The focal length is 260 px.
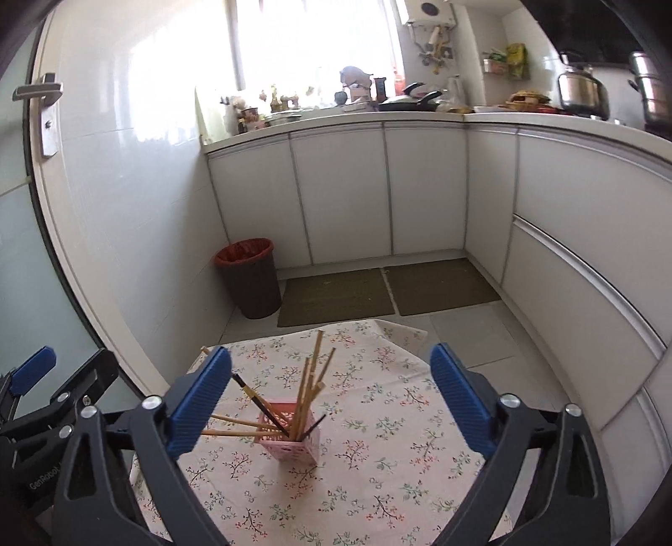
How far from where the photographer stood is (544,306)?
64.3 centimetres

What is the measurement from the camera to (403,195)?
3.694ft

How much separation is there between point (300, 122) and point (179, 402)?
112.1 centimetres

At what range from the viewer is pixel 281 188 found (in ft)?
3.633

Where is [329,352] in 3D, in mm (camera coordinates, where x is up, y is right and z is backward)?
(-164, -3, -555)

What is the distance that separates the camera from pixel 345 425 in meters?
0.407

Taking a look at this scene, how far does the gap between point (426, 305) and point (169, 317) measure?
3.268 ft

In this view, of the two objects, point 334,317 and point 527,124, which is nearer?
point 527,124

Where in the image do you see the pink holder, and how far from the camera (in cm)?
(289, 436), 32.9 cm

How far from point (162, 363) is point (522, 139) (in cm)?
136.2

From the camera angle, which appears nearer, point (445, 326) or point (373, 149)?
point (445, 326)

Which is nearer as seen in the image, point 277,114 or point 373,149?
point 373,149

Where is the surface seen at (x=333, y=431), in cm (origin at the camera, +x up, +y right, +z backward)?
(-27.1, 0.3, -40.0)

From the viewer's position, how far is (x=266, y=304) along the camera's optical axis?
3.706 ft

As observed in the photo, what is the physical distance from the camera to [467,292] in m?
1.081

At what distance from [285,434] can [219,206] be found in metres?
1.102

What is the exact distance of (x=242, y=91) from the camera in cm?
128.6

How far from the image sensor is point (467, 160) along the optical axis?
1.016 meters
